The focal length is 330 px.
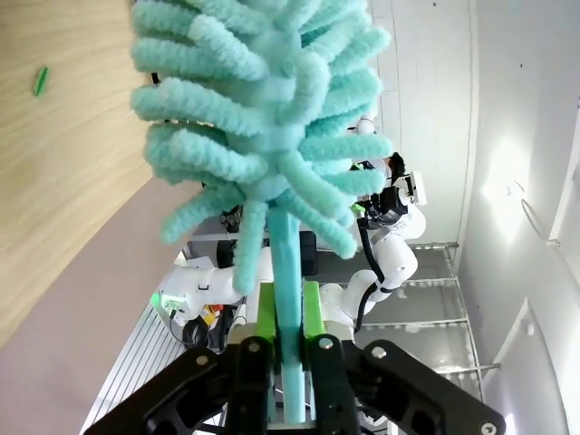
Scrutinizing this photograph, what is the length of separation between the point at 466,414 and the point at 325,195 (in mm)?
74

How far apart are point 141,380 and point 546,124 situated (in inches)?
99.30

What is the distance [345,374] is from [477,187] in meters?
3.738

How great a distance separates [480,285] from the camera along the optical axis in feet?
10.087

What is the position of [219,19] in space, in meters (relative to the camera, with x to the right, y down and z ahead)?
(-0.019, -0.054, 0.074)

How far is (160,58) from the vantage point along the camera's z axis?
0.080 metres

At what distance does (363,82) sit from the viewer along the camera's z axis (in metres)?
0.098

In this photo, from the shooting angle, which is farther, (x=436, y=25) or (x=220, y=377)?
(x=436, y=25)

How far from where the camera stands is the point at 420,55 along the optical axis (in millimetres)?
2720

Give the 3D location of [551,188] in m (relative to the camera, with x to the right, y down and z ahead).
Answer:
(1.685, -0.224, 1.655)

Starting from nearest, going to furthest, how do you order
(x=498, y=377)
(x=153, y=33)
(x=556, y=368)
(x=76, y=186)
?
1. (x=153, y=33)
2. (x=76, y=186)
3. (x=556, y=368)
4. (x=498, y=377)

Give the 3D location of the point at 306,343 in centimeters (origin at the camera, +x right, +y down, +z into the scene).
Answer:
(0.5, 4.2, 11.0)

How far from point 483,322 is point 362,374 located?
3.572m

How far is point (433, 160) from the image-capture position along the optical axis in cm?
334.5

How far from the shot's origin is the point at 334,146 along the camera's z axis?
0.330 feet

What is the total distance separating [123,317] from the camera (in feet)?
2.024

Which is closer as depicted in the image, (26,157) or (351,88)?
(351,88)

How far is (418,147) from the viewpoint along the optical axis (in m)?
3.288

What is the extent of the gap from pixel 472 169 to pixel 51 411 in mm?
3893

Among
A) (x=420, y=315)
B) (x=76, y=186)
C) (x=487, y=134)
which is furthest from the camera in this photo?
(x=420, y=315)

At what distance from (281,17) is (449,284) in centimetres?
394.8

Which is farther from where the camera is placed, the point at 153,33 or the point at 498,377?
the point at 498,377

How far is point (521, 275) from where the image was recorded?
214.5 cm
